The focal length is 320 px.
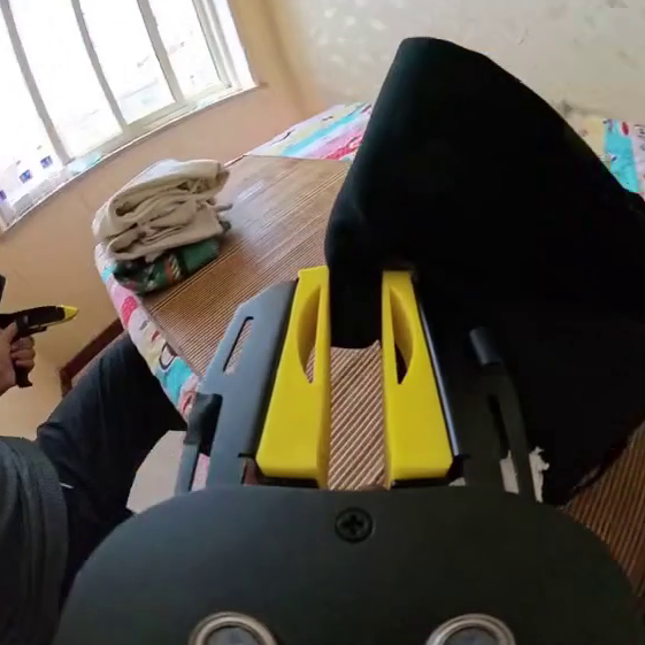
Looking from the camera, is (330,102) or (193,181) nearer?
(193,181)

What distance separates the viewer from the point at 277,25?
144.8cm

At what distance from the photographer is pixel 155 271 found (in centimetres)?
73.6

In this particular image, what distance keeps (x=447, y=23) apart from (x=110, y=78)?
1.746 metres

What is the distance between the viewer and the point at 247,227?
881mm

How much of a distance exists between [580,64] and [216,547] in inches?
60.54

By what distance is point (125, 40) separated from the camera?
3.852ft

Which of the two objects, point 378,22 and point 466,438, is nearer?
point 466,438

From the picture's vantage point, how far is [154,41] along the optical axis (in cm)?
126.9

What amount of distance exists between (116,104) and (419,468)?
2063 millimetres

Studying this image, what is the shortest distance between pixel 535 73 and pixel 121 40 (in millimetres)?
2108

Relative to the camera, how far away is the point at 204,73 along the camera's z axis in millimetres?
1533

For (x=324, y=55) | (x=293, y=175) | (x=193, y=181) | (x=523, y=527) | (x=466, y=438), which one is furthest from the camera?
(x=324, y=55)

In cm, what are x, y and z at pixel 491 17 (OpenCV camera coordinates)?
(65.7, -120.0, 79.7)

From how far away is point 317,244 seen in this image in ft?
2.375

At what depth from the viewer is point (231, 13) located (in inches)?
51.32

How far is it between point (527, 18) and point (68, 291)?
2.496m

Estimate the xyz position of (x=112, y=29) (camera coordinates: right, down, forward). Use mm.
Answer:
(-1234, -1535, 1094)

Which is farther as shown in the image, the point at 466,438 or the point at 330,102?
the point at 330,102

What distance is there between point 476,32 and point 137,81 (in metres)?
1.764

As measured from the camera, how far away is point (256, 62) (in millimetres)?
1558

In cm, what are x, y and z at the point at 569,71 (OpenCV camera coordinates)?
(94.2, -93.7, 75.4)

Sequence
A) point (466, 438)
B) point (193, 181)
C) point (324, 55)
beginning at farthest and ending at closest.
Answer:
point (324, 55), point (193, 181), point (466, 438)
